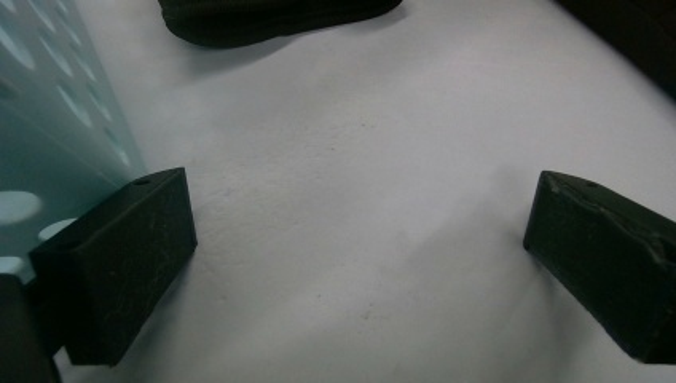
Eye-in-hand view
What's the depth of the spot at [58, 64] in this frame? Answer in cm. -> 6.7 cm
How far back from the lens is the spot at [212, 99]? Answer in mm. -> 116 mm
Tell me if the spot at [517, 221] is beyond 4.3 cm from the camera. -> yes
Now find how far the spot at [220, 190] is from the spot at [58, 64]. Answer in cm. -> 4.8 cm
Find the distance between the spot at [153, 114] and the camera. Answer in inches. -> 4.5 in
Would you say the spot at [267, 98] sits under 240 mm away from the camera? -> yes
